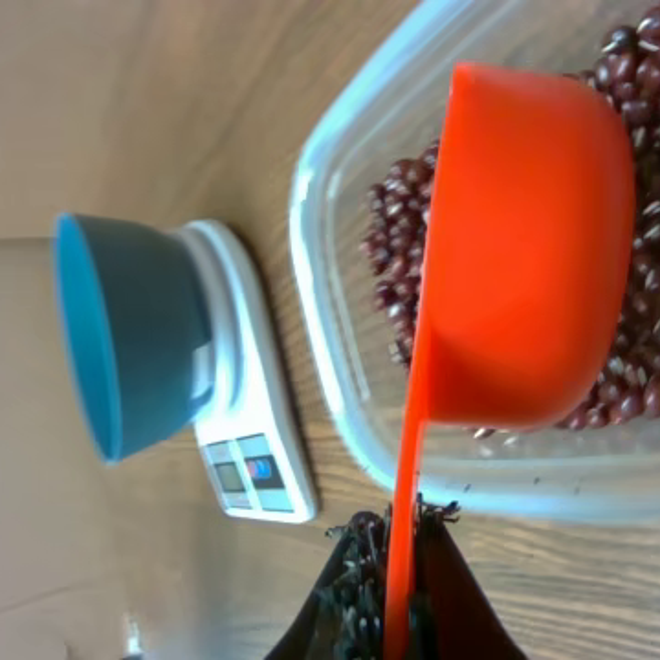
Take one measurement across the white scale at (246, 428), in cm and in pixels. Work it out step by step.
Real size ~ 21.2 cm
Edges: (194, 223), (269, 520)
Size in pixels = sqrt((269 - 194)**2 + (520 - 223)**2) = 306 px
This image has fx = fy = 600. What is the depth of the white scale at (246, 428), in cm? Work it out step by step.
Depth = focal length * real size / size in pixels = 600 * 21.2 / 306 = 41.6 cm
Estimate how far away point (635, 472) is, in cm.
11.1
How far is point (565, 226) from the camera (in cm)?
9.0
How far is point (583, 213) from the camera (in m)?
0.091
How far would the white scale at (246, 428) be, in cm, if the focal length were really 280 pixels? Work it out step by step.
Depth = focal length * real size / size in pixels = 280 * 21.2 / 306 = 19.4 cm
